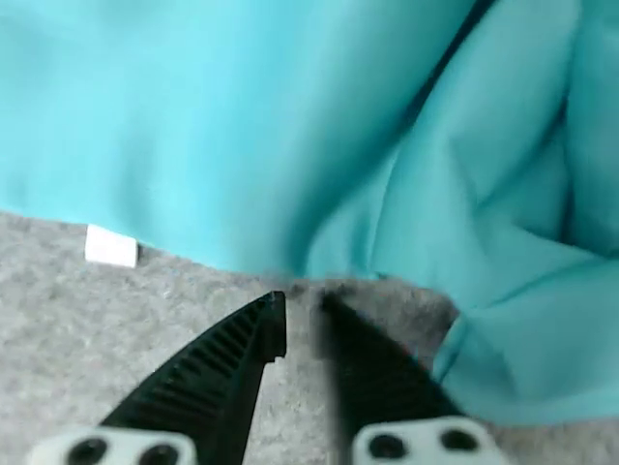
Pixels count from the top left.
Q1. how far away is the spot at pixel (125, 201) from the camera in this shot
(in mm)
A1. 122 millimeters or so.

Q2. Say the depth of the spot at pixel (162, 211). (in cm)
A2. It's about 12.3 centimeters away.

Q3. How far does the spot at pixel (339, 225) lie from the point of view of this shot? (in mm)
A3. The spot at pixel (339, 225) sits about 126 millimeters away.

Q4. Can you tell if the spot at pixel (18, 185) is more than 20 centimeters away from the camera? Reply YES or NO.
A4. NO

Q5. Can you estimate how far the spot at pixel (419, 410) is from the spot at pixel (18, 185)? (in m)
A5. Roughly 0.115 meters in a straight line.

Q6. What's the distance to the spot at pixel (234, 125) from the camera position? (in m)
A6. Looks like 0.117 meters.

